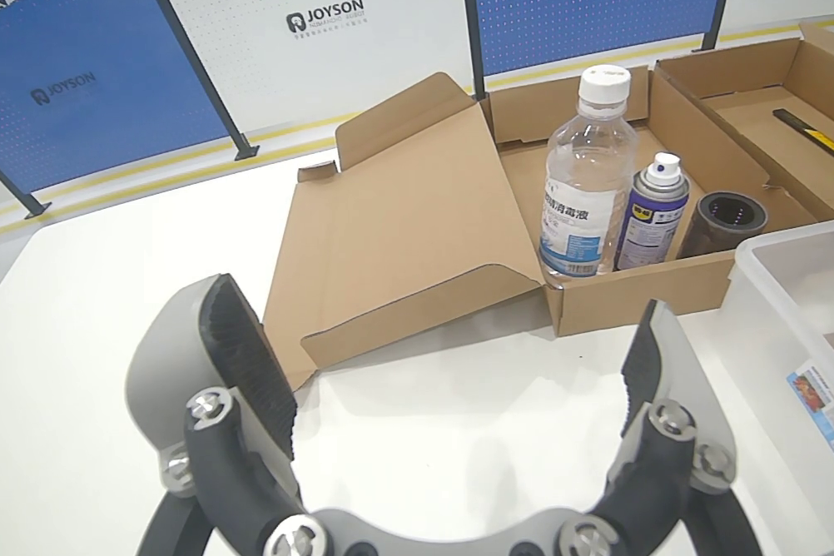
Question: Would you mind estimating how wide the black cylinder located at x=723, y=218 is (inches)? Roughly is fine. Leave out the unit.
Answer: 2

